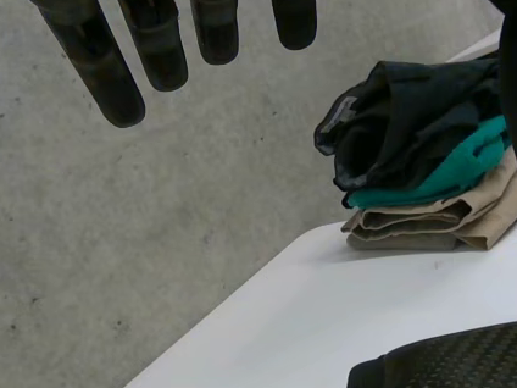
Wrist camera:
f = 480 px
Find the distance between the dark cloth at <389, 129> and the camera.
556 millimetres

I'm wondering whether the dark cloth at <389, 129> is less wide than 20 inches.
yep

